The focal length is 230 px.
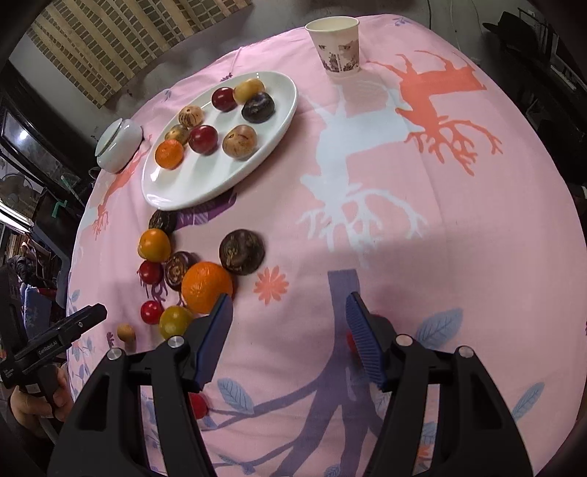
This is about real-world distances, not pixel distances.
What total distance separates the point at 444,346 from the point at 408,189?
0.436 feet

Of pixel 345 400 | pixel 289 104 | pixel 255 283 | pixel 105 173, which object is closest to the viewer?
pixel 345 400

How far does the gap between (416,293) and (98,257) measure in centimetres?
50.4

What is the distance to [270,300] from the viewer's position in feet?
0.618

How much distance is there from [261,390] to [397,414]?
156mm

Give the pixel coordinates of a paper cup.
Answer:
[335, 46]

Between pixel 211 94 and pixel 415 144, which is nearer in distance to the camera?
pixel 415 144

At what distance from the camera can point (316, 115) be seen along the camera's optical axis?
0.804ft

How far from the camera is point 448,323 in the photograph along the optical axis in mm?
130

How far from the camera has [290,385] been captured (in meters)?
0.158

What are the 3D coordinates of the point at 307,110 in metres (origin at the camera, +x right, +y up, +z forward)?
(0.022, 0.165, 0.253)

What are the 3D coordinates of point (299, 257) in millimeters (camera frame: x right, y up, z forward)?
(7, -15, 193)

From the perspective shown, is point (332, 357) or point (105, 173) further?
point (105, 173)

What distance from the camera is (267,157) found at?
0.801ft

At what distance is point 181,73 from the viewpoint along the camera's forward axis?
2.552 ft

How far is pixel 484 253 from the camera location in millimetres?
132

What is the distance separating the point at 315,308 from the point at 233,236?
0.311ft

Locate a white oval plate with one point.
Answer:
(190, 190)

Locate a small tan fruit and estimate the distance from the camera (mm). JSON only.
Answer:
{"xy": [126, 332], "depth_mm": 220}

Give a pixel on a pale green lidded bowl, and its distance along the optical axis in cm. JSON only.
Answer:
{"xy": [118, 143], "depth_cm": 36.2}

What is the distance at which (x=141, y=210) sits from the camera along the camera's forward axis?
0.304 m
